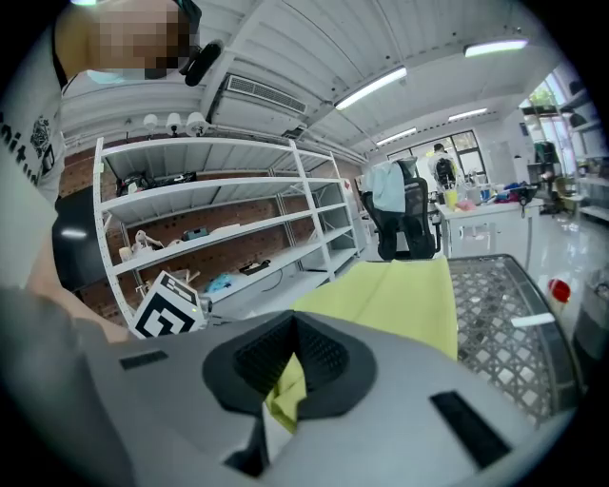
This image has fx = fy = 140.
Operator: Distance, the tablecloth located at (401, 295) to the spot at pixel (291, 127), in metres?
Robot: Around 2.75 meters.
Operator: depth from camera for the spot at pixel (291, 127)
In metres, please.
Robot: Around 2.06 meters.
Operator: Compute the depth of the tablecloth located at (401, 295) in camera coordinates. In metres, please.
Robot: Around 0.33 meters.
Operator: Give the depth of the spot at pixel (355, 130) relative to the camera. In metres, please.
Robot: Around 3.02 meters.
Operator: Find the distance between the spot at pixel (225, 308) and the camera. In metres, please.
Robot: Around 1.48 meters.
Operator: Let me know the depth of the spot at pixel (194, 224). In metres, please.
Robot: Around 1.39 meters.
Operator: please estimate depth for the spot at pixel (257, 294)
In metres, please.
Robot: Around 1.76 meters.
